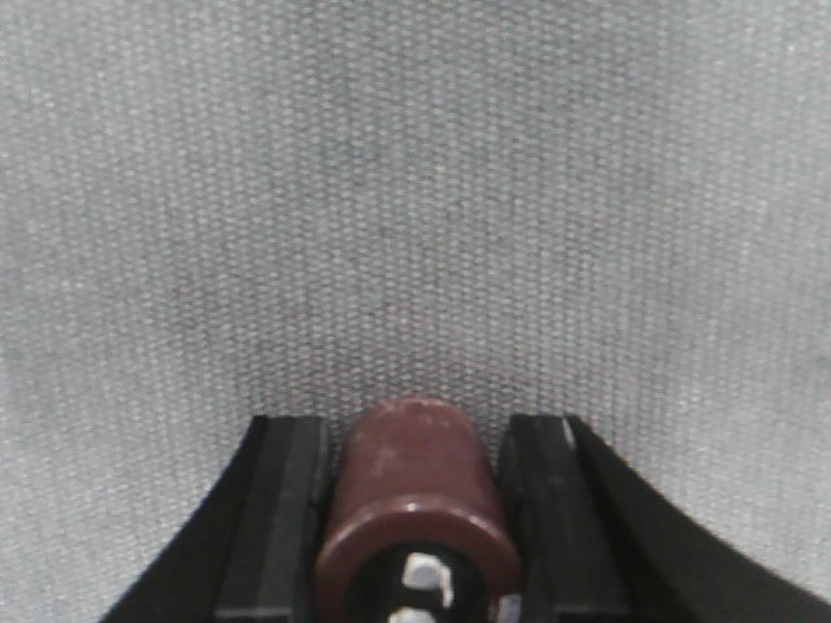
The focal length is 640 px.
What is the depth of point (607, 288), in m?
0.119
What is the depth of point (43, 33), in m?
0.106
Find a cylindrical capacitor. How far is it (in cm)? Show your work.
Pixel: (420, 550)
Endpoints: (331, 509), (500, 509)
Apparent size = 500 - 331 = 169 px
True size ≈ 2.4 cm
Distance = focal length · true size / apparent size = 640 · 2.4 / 169 = 9.1 cm
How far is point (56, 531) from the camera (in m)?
0.126
